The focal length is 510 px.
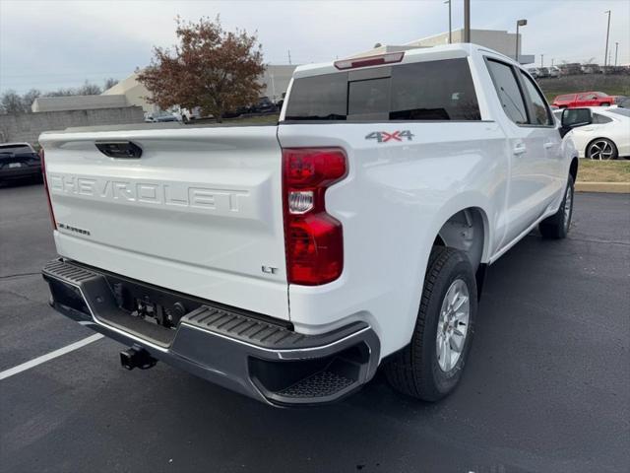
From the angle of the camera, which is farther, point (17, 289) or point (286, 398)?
point (17, 289)

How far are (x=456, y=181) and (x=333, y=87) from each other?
2.00 meters

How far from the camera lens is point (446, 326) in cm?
296

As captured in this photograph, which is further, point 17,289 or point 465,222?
point 17,289

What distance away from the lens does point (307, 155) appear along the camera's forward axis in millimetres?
1930

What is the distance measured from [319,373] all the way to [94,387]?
1916 mm

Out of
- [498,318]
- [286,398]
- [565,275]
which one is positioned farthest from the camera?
[565,275]

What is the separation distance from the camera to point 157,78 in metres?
24.4

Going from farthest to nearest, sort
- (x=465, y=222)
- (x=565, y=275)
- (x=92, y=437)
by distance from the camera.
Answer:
(x=565, y=275)
(x=465, y=222)
(x=92, y=437)

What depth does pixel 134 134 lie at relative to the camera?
8.05 ft

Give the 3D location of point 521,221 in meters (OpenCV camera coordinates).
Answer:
(1.72, -0.13, 4.23)

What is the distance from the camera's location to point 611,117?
1173 cm

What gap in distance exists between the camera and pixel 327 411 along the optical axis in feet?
9.82

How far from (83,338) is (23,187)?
14.3 m

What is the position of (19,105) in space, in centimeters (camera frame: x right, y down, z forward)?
(-4020, -1773, 6894)

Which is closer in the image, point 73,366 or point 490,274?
point 73,366

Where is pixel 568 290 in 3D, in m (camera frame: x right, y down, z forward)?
(2.33, 0.49, 4.67)

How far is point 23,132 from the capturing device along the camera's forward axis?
1017 inches

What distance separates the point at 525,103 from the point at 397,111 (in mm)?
1240

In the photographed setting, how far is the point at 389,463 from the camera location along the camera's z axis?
252 centimetres

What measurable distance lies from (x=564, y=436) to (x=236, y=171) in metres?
2.16

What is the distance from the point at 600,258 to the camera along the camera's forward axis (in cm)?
552

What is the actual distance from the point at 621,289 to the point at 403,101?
2.66 metres
